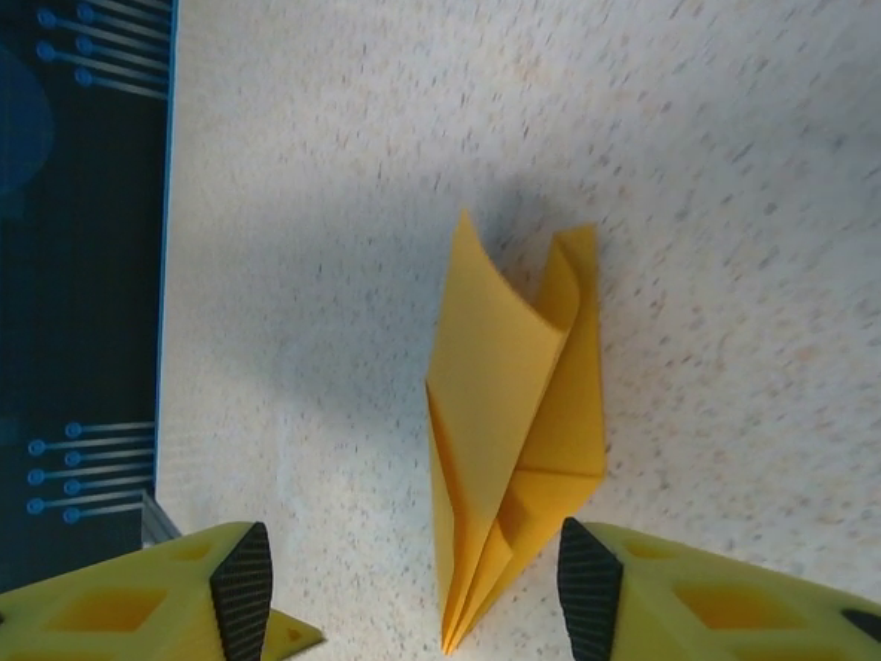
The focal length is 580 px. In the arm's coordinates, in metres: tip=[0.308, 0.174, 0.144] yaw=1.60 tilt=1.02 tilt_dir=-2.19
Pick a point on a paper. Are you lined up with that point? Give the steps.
Paper: at (512, 386)
Going straight down, the gripper lands at: (769, 465)
Offset right in the image ~ -0.071 m
Offset up in the image ~ 0.024 m
Image right, in the arm's axes = (cos(yaw), sin(yaw)) = (cos(1.60), sin(1.60)) = (-0.029, 1.000)
Image up, in the arm's axes = (-sin(yaw), cos(yaw)) = (-1.000, -0.029)
Move = offset right * image right + offset up * image up = -0.071 * (-0.029, 1.000) + 0.024 * (-1.000, -0.029) = (-0.022, -0.072) m
Target = tip + move = (0.308, 0.174) + (-0.022, -0.072) = (0.286, 0.102) m
Distance to move = sqrt((-0.022)**2 + (-0.072)**2) = 0.075 m
Lined up (within 0.02 m)? 0.075 >= 0.02, so no
